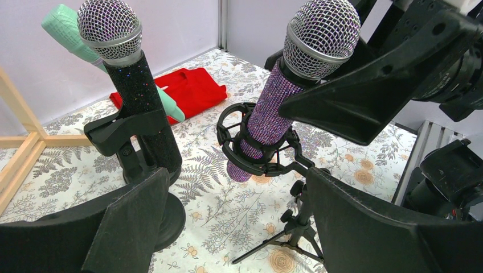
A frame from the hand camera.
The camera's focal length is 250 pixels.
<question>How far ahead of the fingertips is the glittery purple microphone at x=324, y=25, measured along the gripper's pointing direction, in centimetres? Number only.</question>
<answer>7.7</answer>
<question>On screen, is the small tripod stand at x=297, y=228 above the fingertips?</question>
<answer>no</answer>
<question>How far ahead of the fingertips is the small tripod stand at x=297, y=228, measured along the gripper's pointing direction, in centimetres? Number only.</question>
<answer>4.0</answer>
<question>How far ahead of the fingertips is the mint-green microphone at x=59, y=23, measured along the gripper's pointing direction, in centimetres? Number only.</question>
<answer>19.4</answer>
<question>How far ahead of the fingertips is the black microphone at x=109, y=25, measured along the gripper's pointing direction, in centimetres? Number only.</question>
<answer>11.5</answer>
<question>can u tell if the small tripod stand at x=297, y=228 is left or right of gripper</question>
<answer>right</answer>
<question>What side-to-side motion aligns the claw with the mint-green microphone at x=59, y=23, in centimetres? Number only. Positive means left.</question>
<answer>20.5</answer>
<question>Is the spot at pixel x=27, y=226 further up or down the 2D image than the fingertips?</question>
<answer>down</answer>
